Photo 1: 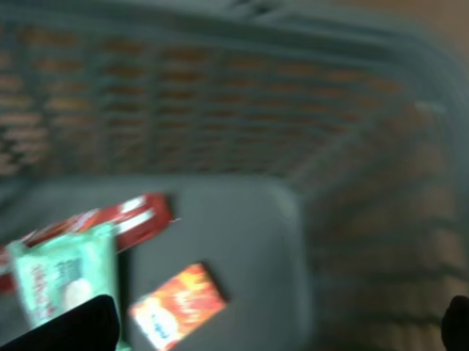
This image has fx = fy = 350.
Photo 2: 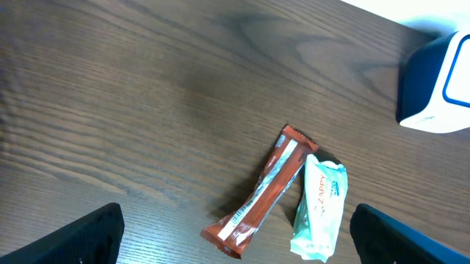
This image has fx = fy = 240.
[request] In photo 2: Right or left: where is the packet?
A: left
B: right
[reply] B
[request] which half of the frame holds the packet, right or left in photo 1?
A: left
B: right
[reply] A
